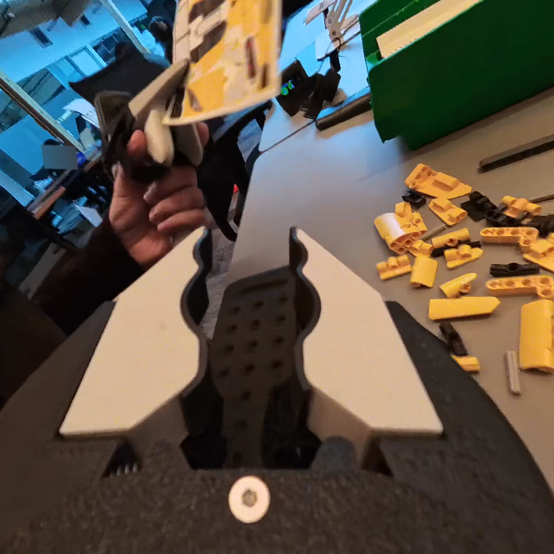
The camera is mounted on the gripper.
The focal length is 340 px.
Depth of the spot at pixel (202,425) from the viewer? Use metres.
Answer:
0.235 m
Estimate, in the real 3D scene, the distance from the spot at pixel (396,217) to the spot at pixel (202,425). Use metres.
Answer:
0.227 m
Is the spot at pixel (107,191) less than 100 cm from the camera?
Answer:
nope
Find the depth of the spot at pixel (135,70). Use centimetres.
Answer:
103.2 cm
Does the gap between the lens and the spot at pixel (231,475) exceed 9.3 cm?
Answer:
nope
